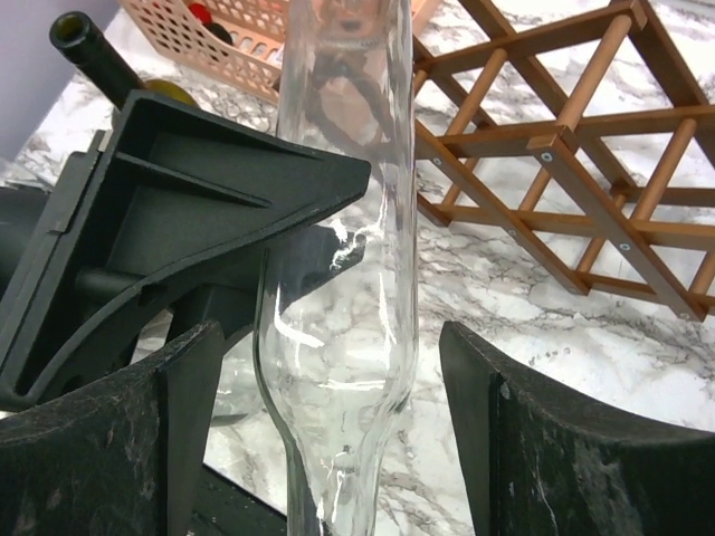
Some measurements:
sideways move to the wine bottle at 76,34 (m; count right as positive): -0.170
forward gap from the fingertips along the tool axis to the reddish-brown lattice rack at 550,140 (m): 0.168
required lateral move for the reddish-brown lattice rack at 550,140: right
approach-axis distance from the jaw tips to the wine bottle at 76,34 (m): 0.234
